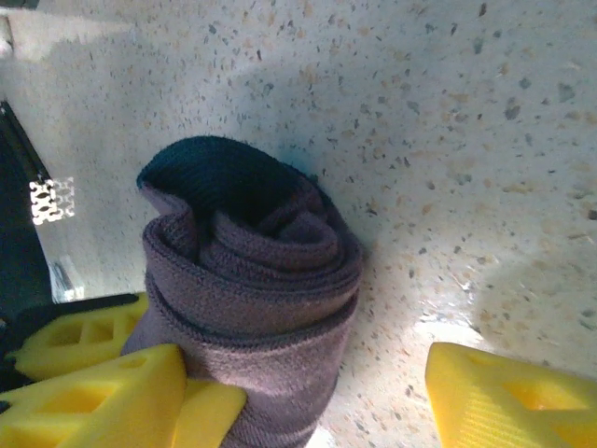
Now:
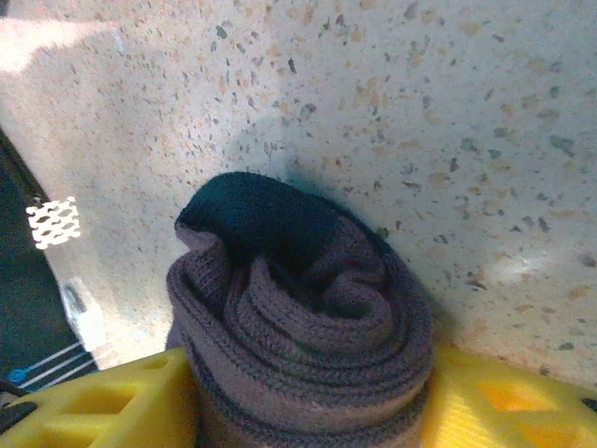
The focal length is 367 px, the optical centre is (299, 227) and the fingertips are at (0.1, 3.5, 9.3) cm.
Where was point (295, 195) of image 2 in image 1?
[250, 151]
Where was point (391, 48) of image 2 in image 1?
[320, 43]
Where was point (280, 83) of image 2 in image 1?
[250, 68]
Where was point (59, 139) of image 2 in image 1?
[69, 119]
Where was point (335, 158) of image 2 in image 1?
[284, 123]
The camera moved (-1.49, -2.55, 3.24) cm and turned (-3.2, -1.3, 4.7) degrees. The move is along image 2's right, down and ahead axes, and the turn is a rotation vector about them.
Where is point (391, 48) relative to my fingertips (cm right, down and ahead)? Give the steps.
In image 1: (320, 43)
Lens distortion: small
Without the rotation = (320, 43) rotated by (3.2, 1.3, -4.7) degrees = (313, 15)
Parallax in x = 313 - 391 = -78 px
Pixels from centre = 313 - 299 = 14 px
Depth = (focal length · move right - pixels from centre · move ahead) / parallax = (367 · (-1.49) - 14 · 3.24) / (-78) = (-546.83 - 45.36) / (-78) = -592.19 / (-78) = 7.6 cm
Right of the camera = (x - centre x) · depth / focal length = (391 - 299) · 7.6 / 367 = 1.9 cm
Down from the camera = (y - centre y) · depth / focal length = (48 - 227) · 7.6 / 367 = -3.7 cm
From the fingertips = (right, down, depth) - fingertips = (1.9, -3.7, 7.6) - (0.1, 3.5, 9.3) = (1.8, -7.2, -1.7) cm
If I closed now, would that point be between the fingertips? no
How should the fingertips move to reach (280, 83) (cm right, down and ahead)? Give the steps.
In image 1: (250, 68)
Lens distortion: small
Without the rotation = (250, 68) rotated by (3.2, 1.3, -4.7) degrees = (243, 48)
Parallax in x = 243 - 280 = -37 px
Pixels from centre = 243 - 299 = -56 px
Depth = (focal length · move right - pixels from centre · move ahead) / parallax = (367 · (-1.49) - (-56) · 3.24) / (-37) = (-546.83 - (-181.44)) / (-37) = -365.39 / (-37) = 9.9 cm
Right of the camera = (x - centre x) · depth / focal length = (280 - 299) · 9.9 / 367 = -0.5 cm
Down from the camera = (y - centre y) · depth / focal length = (83 - 227) · 9.9 / 367 = -3.9 cm
From the fingertips = (right, down, depth) - fingertips = (-0.5, -3.9, 9.9) - (0.1, 3.5, 9.3) = (-0.6, -7.4, 0.6) cm
If I closed now, would that point be between the fingertips? no
